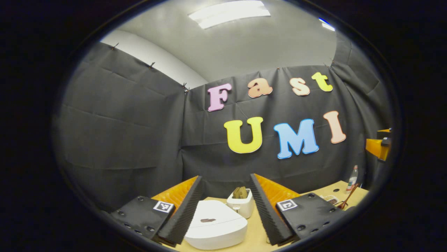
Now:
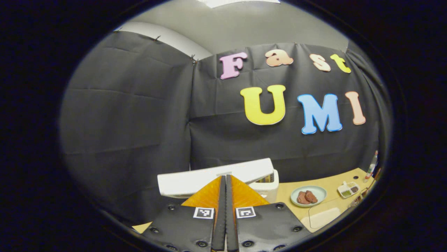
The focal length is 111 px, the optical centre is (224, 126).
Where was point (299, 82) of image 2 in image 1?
[277, 111]
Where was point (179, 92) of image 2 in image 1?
[172, 121]
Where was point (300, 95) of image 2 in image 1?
[276, 124]
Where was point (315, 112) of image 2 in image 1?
[291, 138]
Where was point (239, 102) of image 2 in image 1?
[223, 133]
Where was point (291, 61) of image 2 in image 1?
[270, 90]
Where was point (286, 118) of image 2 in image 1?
[264, 146]
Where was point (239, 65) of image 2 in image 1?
[224, 98]
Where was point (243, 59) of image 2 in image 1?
[228, 91]
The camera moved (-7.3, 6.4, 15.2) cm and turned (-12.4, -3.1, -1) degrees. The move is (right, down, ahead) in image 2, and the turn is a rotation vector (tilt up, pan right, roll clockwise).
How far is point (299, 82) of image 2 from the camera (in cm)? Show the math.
Match in image 1: (277, 111)
Lens distortion: too large to triangulate
Depth ≈ 62.6 cm
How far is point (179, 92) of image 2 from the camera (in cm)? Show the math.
Match in image 1: (172, 121)
Lens distortion: too large to triangulate
Depth ≈ 98.5 cm
